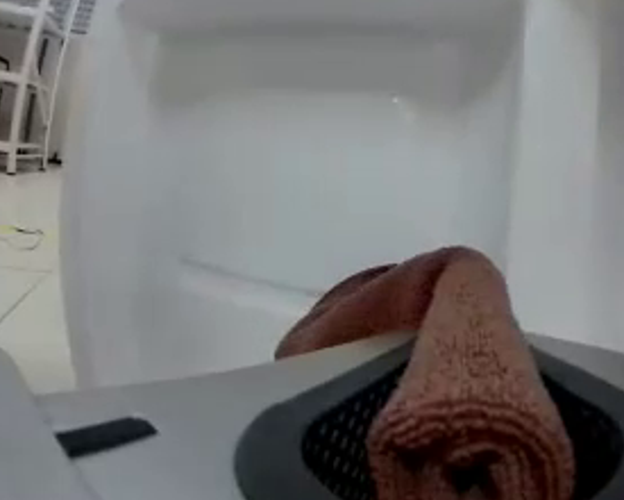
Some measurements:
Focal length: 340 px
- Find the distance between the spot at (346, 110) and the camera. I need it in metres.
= 0.16
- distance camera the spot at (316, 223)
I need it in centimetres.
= 18
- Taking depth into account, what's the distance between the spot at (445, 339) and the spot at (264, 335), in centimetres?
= 14
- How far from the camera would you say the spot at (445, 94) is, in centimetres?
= 14
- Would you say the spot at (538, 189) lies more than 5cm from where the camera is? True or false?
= True
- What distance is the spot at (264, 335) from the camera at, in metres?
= 0.21
